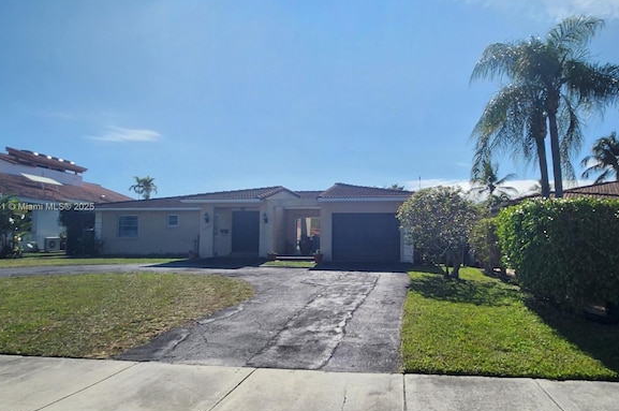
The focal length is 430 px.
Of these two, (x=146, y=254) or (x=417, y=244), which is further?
(x=146, y=254)

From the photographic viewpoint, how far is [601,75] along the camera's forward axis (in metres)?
13.0

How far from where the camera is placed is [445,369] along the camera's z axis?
5241 mm

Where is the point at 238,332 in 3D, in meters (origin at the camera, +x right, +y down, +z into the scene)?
(-1.19, 2.13, 7.15)

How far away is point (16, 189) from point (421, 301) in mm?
28250

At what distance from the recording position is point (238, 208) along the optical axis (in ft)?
72.9

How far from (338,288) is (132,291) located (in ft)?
17.5

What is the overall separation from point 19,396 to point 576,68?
15367 mm

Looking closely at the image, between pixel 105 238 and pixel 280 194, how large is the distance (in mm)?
11100

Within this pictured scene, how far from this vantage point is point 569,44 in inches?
525

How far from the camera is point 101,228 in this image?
25.0 metres

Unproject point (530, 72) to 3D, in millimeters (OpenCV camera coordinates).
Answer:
(6737, -4054, 13242)

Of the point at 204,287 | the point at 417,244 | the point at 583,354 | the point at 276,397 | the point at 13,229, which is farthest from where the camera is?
the point at 13,229

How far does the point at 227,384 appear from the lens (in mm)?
4985

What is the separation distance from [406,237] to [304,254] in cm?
877

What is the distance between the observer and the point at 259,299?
975 centimetres

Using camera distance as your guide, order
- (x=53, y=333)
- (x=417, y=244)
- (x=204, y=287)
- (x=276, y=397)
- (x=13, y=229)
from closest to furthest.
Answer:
(x=276, y=397) → (x=53, y=333) → (x=204, y=287) → (x=417, y=244) → (x=13, y=229)

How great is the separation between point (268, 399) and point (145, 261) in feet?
56.0

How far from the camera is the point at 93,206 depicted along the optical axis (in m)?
25.8

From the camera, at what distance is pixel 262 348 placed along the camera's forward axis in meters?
6.30

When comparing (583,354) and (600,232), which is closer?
(583,354)

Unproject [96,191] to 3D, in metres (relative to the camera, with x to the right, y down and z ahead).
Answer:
(-19.76, -1.28, 39.21)

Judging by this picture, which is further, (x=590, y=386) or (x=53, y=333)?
(x=53, y=333)
